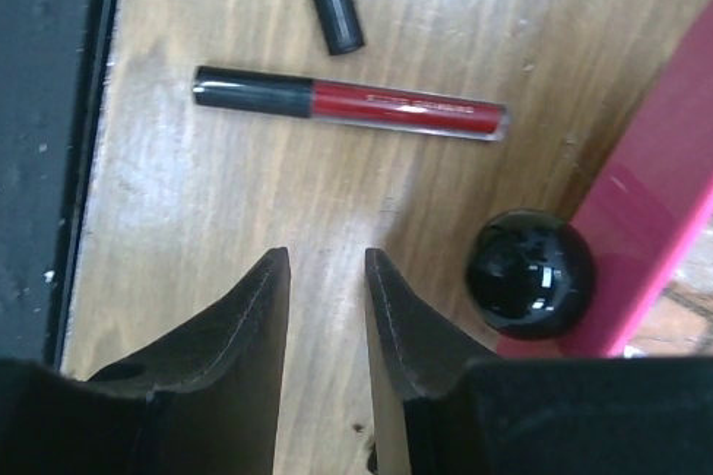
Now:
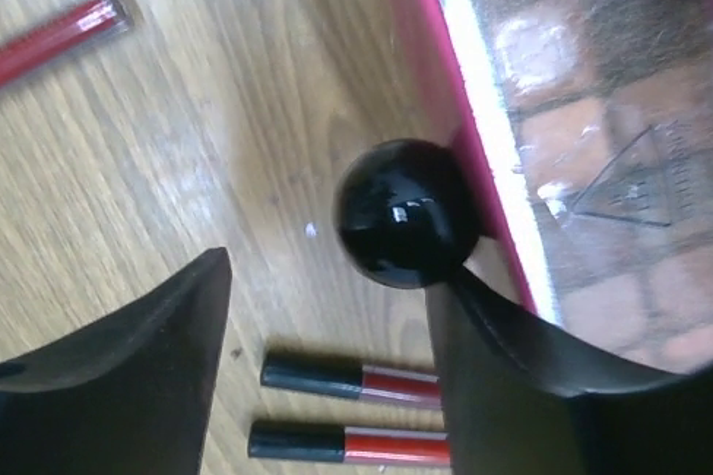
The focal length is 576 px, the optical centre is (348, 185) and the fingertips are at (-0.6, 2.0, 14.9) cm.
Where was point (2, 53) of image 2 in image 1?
[378, 94]
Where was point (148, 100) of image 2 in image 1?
[455, 196]
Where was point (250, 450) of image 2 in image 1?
out of view
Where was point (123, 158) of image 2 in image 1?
[400, 227]
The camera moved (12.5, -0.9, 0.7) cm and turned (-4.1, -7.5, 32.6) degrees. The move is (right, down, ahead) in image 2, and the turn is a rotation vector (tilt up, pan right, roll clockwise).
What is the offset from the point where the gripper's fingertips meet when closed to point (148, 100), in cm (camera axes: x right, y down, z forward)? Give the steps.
In image 1: (455, 196)
Lens distortion: small
With the camera's turn undone = (455, 196) rotated by (4.1, 7.5, -32.6) degrees = (509, 73)
Disparity in x = 509 − 148 = 361 px
Pixels from centre = 509 − 348 = 161 px
Depth = (focal length × move right − pixels from centre × move ahead) / disparity = (576 × 12.5 − 161 × 0.7) / 361 = (7200 − 112.7) / 361 = 7087.3 / 361 = 19.6 cm
Right of the camera = (x − centre x) × depth / focal length = (148 − 348) × 19.6 / 576 = -6.8 cm
Down from the camera = (y − centre y) × depth / focal length = (100 − 185) × 19.6 / 576 = -2.9 cm
From the fingertips = (right, down, depth) − fingertips = (-6.8, -2.9, 19.6) − (-0.6, 2.0, 14.9) = (-6.2, -4.9, 4.7) cm
Between the fingers? no
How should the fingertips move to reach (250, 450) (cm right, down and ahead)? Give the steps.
In image 1: out of view, so can't triangulate
Depth ≈ 22.6 cm
Right of the camera = (x − centre x) × depth / focal length = (250 − 348) × 22.6 / 576 = -3.8 cm
Down from the camera = (y − centre y) × depth / focal length = (450 − 185) × 22.6 / 576 = 10.4 cm
From the fingertips = (right, down, depth) − fingertips = (-3.8, 10.4, 22.6) − (-0.6, 2.0, 14.9) = (-3.2, 8.4, 7.7) cm
Between the fingers? no
